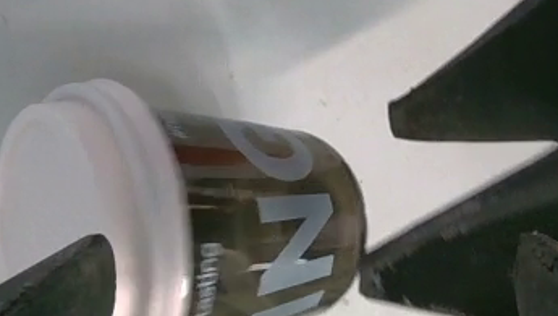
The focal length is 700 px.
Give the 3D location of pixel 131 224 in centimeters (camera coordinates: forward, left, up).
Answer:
(16.4, 3.4, -1.5)

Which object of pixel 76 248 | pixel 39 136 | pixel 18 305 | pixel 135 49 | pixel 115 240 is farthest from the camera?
pixel 135 49

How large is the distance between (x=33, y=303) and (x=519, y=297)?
0.094m

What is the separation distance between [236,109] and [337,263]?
9.3cm

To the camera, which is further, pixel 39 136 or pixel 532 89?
pixel 532 89

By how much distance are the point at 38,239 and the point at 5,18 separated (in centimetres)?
7.8

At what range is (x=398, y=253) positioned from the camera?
0.174 meters

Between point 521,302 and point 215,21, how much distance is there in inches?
6.77

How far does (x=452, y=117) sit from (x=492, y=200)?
96 millimetres

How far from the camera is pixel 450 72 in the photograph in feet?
0.796

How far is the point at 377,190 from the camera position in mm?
323

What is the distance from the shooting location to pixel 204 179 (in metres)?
0.174

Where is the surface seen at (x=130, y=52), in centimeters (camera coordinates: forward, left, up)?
(25.2, 5.3, 3.7)

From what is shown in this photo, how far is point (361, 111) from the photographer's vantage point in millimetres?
317

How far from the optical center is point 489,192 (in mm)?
161

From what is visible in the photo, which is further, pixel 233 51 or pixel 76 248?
pixel 233 51

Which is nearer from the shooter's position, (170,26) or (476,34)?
(170,26)

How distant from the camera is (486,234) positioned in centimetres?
16.2

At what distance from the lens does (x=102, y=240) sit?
14.5 cm

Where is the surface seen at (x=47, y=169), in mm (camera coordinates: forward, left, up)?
(186, 60, -3)

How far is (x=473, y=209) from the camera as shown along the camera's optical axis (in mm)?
163

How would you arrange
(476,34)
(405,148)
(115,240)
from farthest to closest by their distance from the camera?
(476,34)
(405,148)
(115,240)
